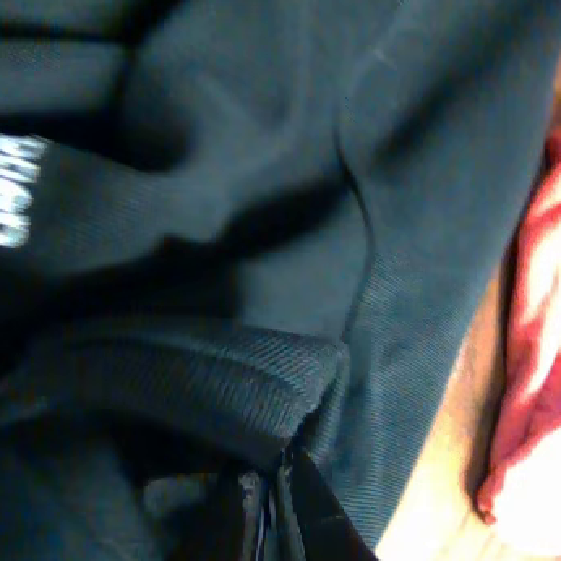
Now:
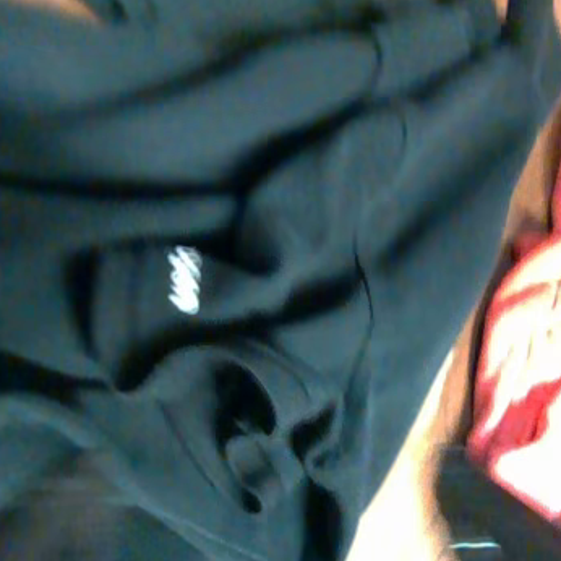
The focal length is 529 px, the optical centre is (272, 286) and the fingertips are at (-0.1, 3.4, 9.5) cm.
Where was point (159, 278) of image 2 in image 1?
out of view
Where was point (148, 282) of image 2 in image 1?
out of view
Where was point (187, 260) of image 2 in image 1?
[16, 156]
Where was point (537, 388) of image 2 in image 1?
out of view
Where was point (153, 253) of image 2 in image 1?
out of view
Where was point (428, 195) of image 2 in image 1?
[442, 56]
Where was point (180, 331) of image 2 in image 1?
out of view
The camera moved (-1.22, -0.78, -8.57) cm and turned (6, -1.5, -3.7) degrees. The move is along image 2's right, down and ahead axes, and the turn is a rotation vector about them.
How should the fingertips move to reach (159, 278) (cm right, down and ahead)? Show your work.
In image 1: out of view, so can't triangulate
Depth by eye ≈ 17.5 cm
Right of the camera = (x - centre x) × depth / focal length = (159 - 272) × 17.5 / 529 = -3.7 cm
Down from the camera = (y - centre y) × depth / focal length = (278 - 286) × 17.5 / 529 = -0.3 cm
Offset = (right, down, depth) - fingertips = (-3.7, -0.3, 17.5) - (-0.1, 3.4, 9.5) = (-3.6, -3.7, 8.0) cm
Would the fingertips close on that exact spot? no
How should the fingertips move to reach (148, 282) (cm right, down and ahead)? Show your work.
In image 1: out of view, so can't triangulate
Depth by eye ≈ 17.4 cm
Right of the camera = (x - centre x) × depth / focal length = (148 - 272) × 17.4 / 529 = -4.1 cm
Down from the camera = (y - centre y) × depth / focal length = (282 - 286) × 17.4 / 529 = -0.1 cm
Offset = (right, down, depth) - fingertips = (-4.1, -0.1, 17.4) - (-0.1, 3.4, 9.5) = (-4.0, -3.5, 7.9) cm
Would the fingertips close on that exact spot? no
